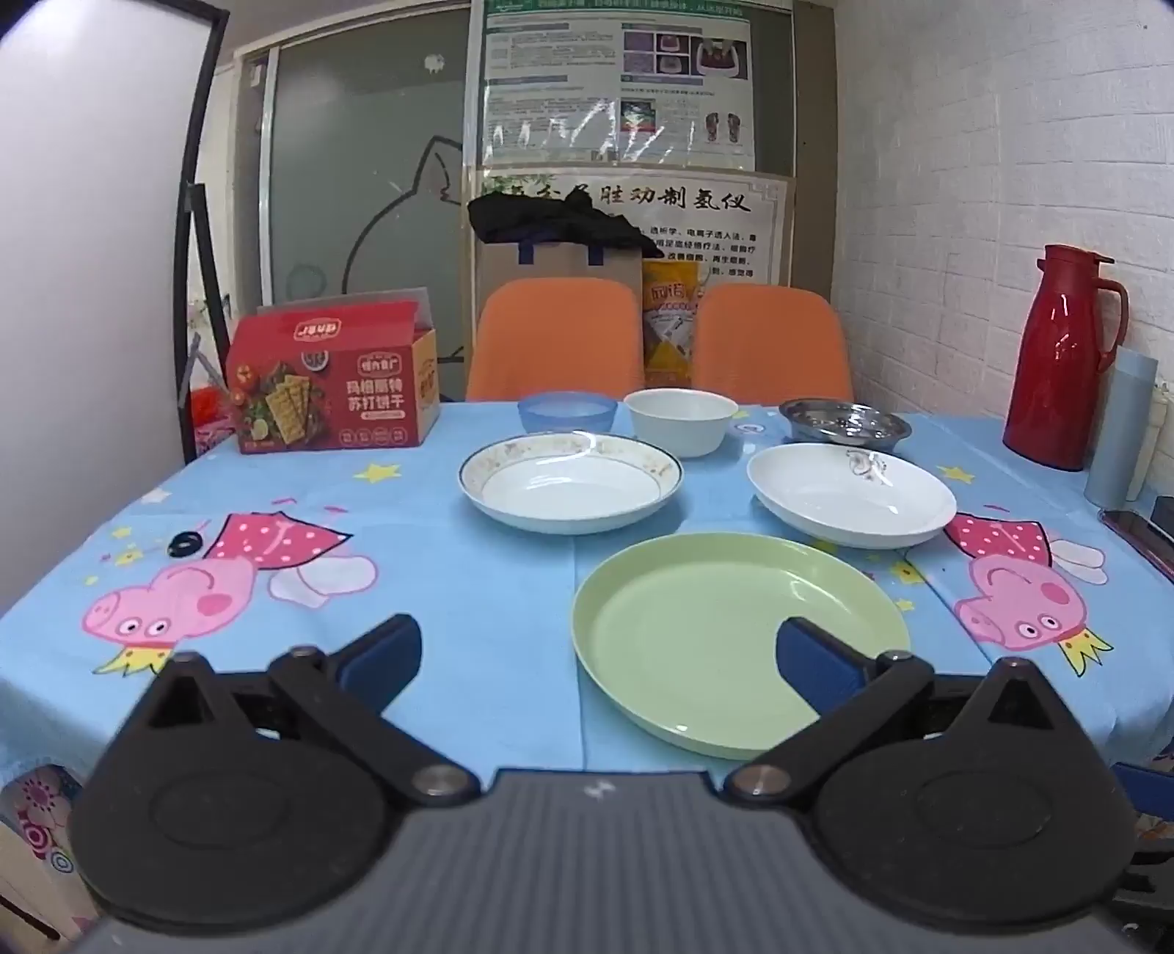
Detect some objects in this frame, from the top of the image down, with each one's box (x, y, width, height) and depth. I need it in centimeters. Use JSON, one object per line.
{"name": "black cloth", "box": [467, 189, 196, 69], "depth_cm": 124.8}
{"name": "yellow snack bag", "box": [643, 260, 56, 127], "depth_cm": 141.0}
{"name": "orange chair", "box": [467, 278, 176, 123], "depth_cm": 106.9}
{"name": "orange chair", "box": [692, 283, 161, 122], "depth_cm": 109.8}
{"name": "red cardboard box", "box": [228, 301, 211, 153], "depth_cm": 50.5}
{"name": "white bowl", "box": [624, 388, 115, 70], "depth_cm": 48.7}
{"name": "blue bowl", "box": [518, 392, 99, 41], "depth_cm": 57.7}
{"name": "stainless steel bowl", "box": [779, 399, 133, 54], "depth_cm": 56.2}
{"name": "white plate", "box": [459, 432, 223, 103], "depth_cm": 45.9}
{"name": "white plate", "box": [748, 443, 209, 106], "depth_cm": 44.3}
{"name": "green plate", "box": [572, 534, 338, 226], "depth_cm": 28.5}

